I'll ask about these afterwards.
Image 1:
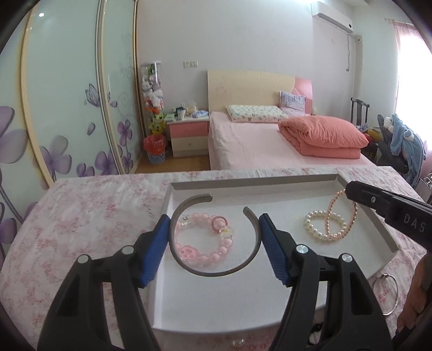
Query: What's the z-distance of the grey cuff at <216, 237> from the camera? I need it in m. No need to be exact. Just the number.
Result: 0.2
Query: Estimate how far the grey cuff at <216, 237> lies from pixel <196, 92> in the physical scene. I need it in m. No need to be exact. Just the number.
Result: 2.0
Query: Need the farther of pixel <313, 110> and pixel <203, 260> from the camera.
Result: pixel <313, 110>
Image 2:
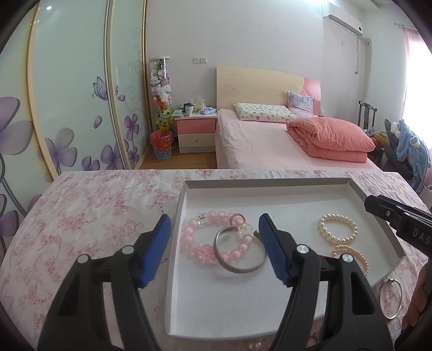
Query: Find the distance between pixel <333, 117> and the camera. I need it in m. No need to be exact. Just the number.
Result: 2.1
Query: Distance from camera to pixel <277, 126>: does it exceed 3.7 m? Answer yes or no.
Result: No
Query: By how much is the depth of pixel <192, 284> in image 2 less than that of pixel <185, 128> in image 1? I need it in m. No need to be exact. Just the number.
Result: 1.6
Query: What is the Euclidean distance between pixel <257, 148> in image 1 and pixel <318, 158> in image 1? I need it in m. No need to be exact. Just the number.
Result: 0.5
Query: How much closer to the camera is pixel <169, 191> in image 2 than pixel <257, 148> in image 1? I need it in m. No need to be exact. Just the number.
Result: 0.9
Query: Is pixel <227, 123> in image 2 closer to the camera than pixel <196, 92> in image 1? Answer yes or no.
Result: Yes
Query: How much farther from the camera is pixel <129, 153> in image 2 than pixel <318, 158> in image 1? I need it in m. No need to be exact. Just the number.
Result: 0.4
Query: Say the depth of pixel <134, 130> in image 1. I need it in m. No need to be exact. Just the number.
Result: 1.7
